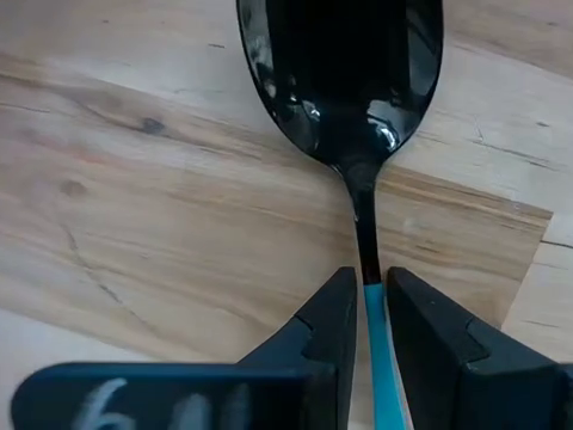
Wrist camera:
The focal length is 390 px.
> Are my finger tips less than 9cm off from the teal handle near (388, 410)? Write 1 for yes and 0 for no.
1
